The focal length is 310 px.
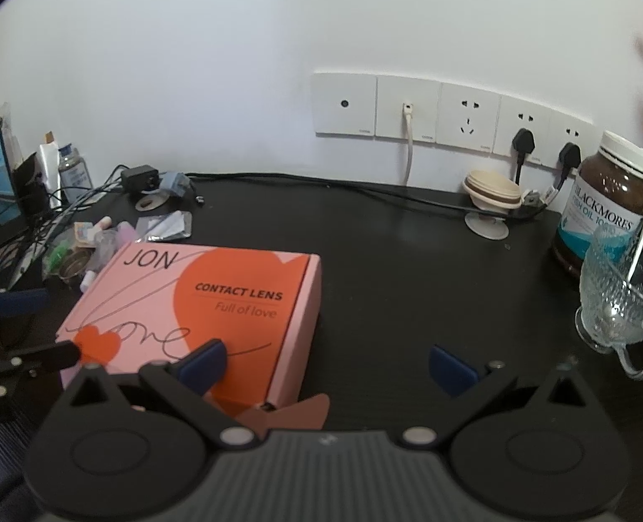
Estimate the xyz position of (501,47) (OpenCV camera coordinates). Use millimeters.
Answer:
(232, -282, 279)

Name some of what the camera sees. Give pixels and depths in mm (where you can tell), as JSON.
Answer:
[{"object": "brown fish-oil jar", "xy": [604, 213]}, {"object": "glass bowl", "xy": [616, 297]}, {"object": "black desk", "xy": [408, 280], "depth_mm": 276}]

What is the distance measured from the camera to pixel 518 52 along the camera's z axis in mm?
274

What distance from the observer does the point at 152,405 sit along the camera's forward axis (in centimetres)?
7.4

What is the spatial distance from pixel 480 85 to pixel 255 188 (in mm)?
347

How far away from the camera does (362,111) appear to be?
38.2 centimetres

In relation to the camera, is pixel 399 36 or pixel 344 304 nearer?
pixel 344 304

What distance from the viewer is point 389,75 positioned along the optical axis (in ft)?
1.126

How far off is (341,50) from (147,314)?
14.88 inches

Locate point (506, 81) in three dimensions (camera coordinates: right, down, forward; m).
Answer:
(0.244, -0.242, 0.306)

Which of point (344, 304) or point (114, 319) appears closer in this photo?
point (114, 319)

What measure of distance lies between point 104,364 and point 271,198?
1.002 feet

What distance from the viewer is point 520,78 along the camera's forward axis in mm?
296

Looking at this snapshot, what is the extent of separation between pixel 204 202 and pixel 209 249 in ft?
0.703

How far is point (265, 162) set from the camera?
0.463m

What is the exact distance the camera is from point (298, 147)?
1.437 ft

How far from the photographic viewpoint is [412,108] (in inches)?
14.26
